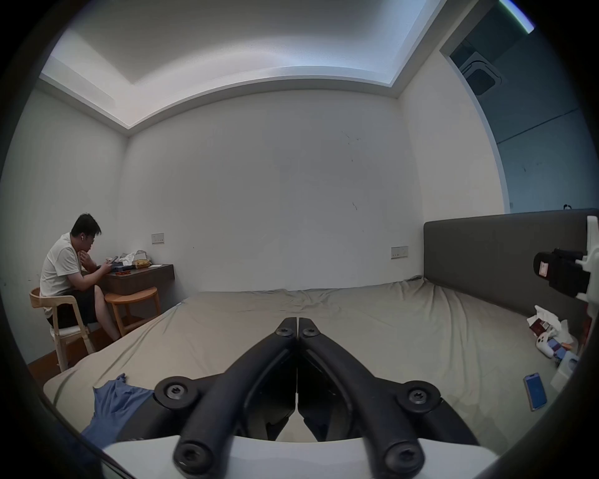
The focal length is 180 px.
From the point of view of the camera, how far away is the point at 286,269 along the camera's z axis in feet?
4.443

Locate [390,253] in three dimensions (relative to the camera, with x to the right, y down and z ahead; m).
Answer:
(0.751, 0.108, 1.356)

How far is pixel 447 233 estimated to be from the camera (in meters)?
1.002

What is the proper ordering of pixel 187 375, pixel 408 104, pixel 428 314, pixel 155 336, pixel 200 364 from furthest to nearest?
pixel 408 104
pixel 428 314
pixel 155 336
pixel 200 364
pixel 187 375

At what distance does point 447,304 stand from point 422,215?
872 millimetres

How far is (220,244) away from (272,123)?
111.8 cm

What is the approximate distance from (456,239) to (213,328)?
1582mm

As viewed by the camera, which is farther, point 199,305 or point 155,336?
point 199,305

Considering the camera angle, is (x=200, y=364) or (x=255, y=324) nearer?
(x=200, y=364)

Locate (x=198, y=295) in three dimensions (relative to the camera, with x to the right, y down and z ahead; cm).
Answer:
(-80.6, 44.4, 123.3)

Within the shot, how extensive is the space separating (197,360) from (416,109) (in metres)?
2.287

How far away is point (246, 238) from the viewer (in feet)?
4.409

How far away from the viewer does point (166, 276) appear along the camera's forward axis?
1246mm

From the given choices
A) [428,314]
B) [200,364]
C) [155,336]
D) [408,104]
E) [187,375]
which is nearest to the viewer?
[187,375]

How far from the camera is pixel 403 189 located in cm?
134.4

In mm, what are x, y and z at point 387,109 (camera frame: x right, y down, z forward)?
(887, -1320, 1326)

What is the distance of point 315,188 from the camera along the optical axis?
1341 millimetres

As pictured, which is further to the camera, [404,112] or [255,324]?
[404,112]

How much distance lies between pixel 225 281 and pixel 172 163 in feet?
4.053

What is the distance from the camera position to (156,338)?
56.8cm

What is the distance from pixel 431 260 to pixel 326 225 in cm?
94.1

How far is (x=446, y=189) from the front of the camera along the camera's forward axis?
1.017 meters

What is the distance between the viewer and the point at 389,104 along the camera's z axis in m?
1.324
